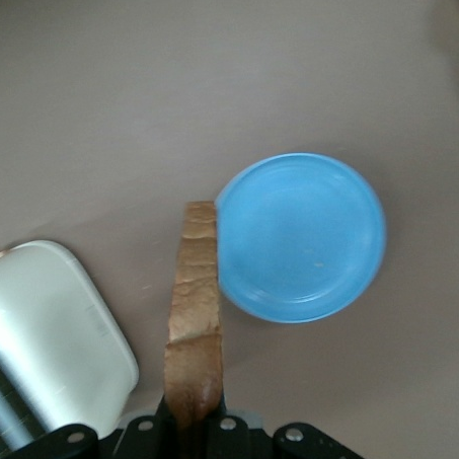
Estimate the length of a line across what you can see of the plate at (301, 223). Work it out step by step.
Real size ≈ 19.8 cm
Edge pixels: (298, 153), (305, 321)
Size in pixels = sqrt((305 - 298)^2 + (321 - 153)^2) = 168 px
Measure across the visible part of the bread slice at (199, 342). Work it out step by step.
Real size ≈ 1.8 cm
Edge pixels: (168, 342), (221, 342)
Size in pixels = 221 - 168 = 53 px
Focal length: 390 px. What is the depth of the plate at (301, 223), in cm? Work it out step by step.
Distance from the camera = focal length * real size / size in pixels = 390 * 19.8 / 168 = 46.0 cm
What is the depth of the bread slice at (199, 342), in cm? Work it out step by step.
Distance from the camera = focal length * real size / size in pixels = 390 * 1.8 / 53 = 13.2 cm
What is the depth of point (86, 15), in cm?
41.3
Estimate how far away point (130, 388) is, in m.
0.485
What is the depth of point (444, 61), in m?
0.416
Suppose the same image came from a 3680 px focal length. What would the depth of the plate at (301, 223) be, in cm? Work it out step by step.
Distance from the camera = focal length * real size / size in pixels = 3680 * 19.8 / 168 = 433.7 cm
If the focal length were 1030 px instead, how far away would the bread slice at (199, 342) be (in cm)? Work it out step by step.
Distance from the camera = focal length * real size / size in pixels = 1030 * 1.8 / 53 = 35.0 cm
